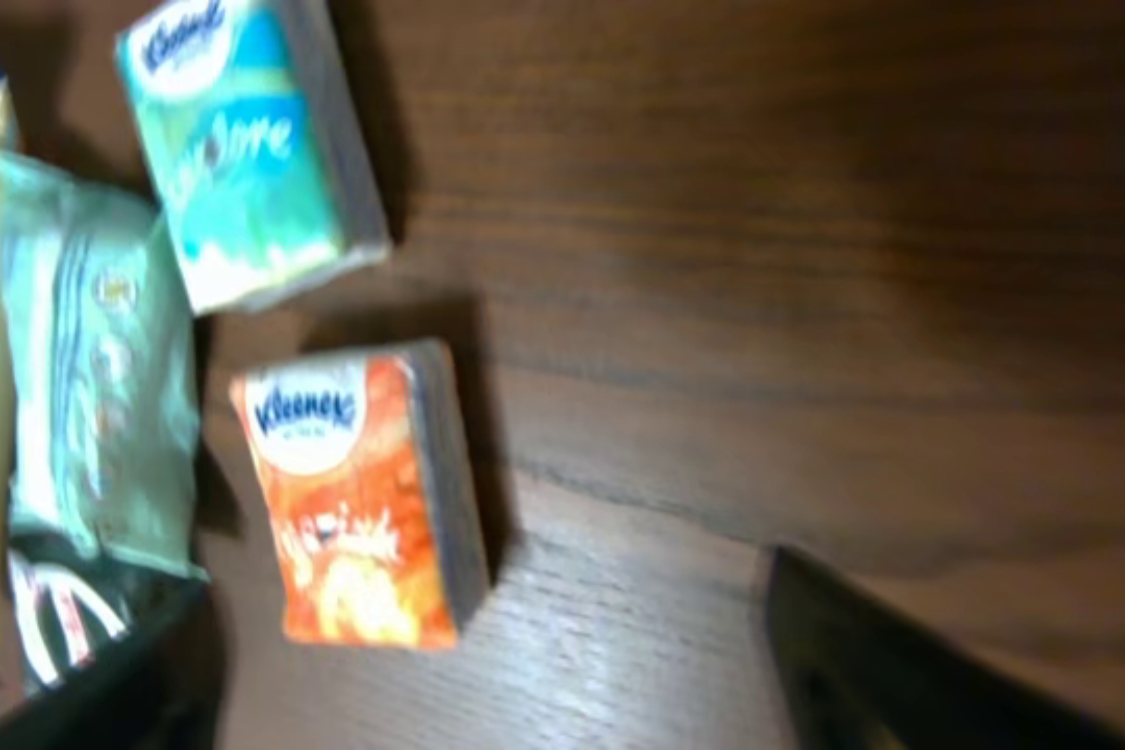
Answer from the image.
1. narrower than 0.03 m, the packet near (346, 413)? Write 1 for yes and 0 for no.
0
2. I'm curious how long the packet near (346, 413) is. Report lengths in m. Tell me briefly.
Probably 0.073 m.
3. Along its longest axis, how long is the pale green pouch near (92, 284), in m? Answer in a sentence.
I'd guess 0.107 m.
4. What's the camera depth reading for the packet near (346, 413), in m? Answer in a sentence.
It's 0.157 m away.
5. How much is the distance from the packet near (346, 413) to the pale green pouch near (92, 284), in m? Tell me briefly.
Roughly 0.083 m.
